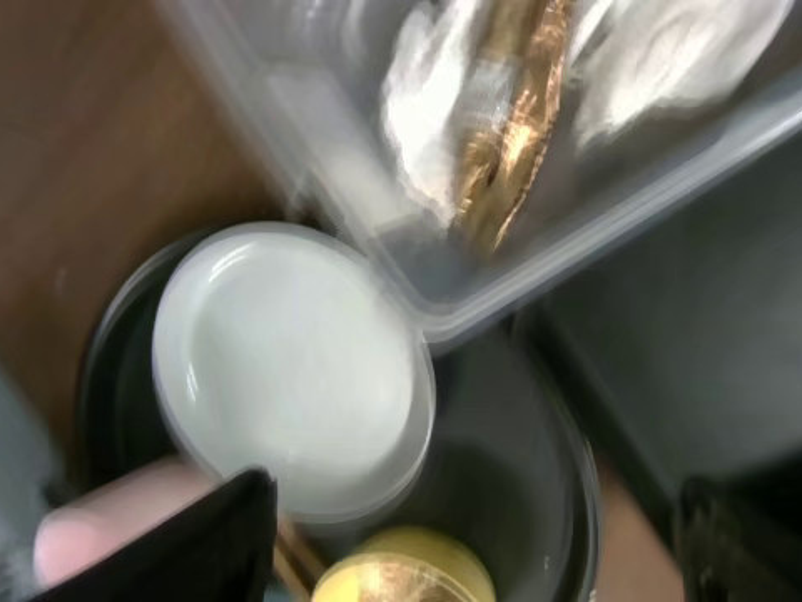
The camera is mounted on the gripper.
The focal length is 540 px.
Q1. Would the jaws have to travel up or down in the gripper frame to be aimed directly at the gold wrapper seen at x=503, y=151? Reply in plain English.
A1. Move up.

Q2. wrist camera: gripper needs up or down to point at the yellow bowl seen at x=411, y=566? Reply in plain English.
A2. Down, in the camera frame.

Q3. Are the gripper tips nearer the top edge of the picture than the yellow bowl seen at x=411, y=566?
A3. Yes.

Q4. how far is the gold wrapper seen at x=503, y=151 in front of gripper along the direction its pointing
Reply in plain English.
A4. 0.193 metres or so.

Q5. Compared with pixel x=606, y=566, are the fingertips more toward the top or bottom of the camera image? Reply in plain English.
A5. The fingertips are nearer the top of the camera image than pixel x=606, y=566.

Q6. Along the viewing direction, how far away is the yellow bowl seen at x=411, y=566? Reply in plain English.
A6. Close to 0.309 metres.

